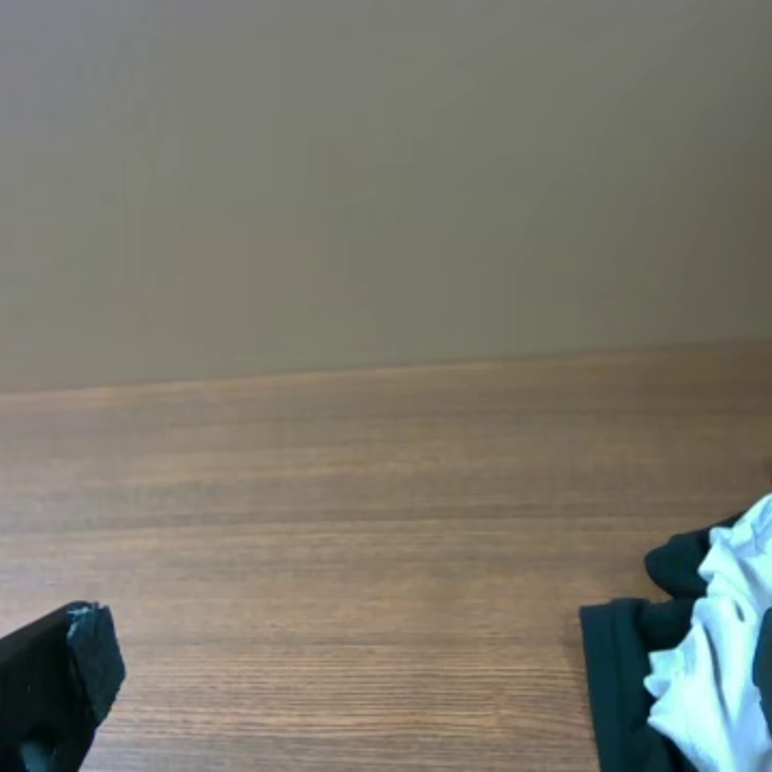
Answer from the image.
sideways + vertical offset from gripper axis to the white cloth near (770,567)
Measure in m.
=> 0.158 meters to the right; 0.146 meters down.
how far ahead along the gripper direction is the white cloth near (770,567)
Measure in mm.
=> ~194 millimeters.
